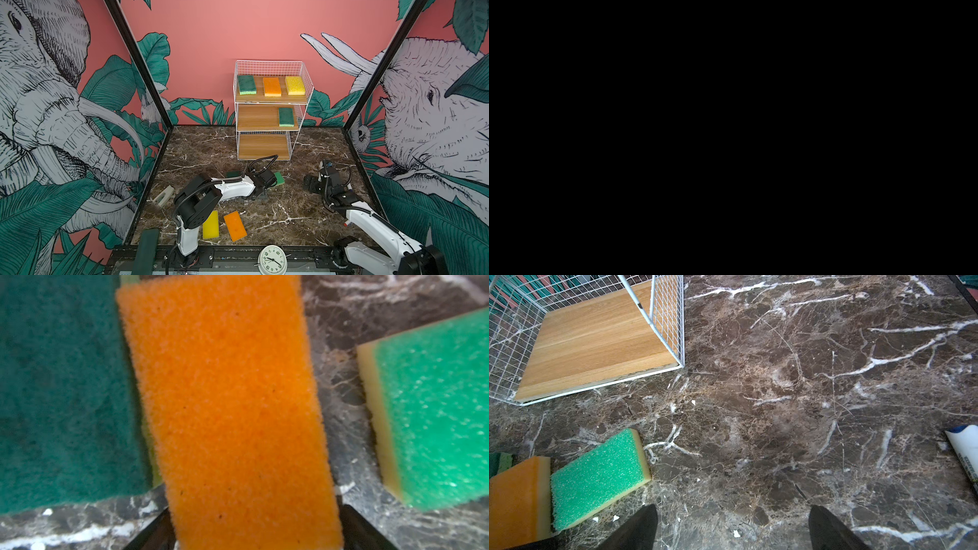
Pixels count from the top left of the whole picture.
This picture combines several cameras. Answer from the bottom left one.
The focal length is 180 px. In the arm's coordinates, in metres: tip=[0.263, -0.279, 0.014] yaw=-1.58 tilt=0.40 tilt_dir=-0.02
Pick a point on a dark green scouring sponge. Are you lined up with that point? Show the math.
Dark green scouring sponge: at (64, 379)
Spot straight below the gripper: (254, 516)
Offset right in the picture ≈ -0.076 m
Offset up in the picture ≈ 0.063 m
Picture right, in the arm's axes = (cos(yaw), sin(yaw)) = (cos(-1.58), sin(-1.58)) = (-0.009, -1.000)
Picture up, in the arm's axes = (-sin(yaw), cos(yaw)) = (1.000, -0.009)
Move = offset right * picture right + offset up * picture up = -0.076 * (-0.009, -1.000) + 0.063 * (1.000, -0.009) = (0.064, 0.075) m
Target = tip + move = (0.263, -0.279) + (0.064, 0.075) = (0.327, -0.204) m
Length of the move = sqrt(0.064^2 + 0.075^2) = 0.099 m
Lined up (within 0.02 m)? 0.099 >= 0.02, so no
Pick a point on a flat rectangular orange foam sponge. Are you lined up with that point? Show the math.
Flat rectangular orange foam sponge: at (226, 410)
Spot straight below the gripper: (254, 516)
Offset right in the picture ≈ -0.011 m
Offset up in the picture ≈ 0.052 m
Picture right, in the arm's axes = (cos(yaw), sin(yaw)) = (cos(-1.58), sin(-1.58)) = (-0.009, -1.000)
Picture up, in the arm's axes = (-sin(yaw), cos(yaw)) = (1.000, -0.009)
Move = offset right * picture right + offset up * picture up = -0.011 * (-0.009, -1.000) + 0.052 * (1.000, -0.009) = (0.052, 0.011) m
Target = tip + move = (0.263, -0.279) + (0.052, 0.011) = (0.315, -0.268) m
Length of the move = sqrt(0.052^2 + 0.011^2) = 0.053 m
Lined up (within 0.02 m)? 0.053 >= 0.02, so no
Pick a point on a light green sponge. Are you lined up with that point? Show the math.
Light green sponge: at (453, 410)
Spot straight below the gripper: (254, 516)
Offset right in the picture ≈ 0.078 m
Offset up in the picture ≈ 0.052 m
Picture right, in the arm's axes = (cos(yaw), sin(yaw)) = (cos(-1.58), sin(-1.58)) = (-0.009, -1.000)
Picture up, in the arm's axes = (-sin(yaw), cos(yaw)) = (1.000, -0.009)
Move = offset right * picture right + offset up * picture up = 0.078 * (-0.009, -1.000) + 0.052 * (1.000, -0.009) = (0.051, -0.078) m
Target = tip + move = (0.263, -0.279) + (0.051, -0.078) = (0.314, -0.357) m
Length of the move = sqrt(0.051^2 + (-0.078)^2) = 0.093 m
Lined up (within 0.02 m)? 0.093 >= 0.02, so no
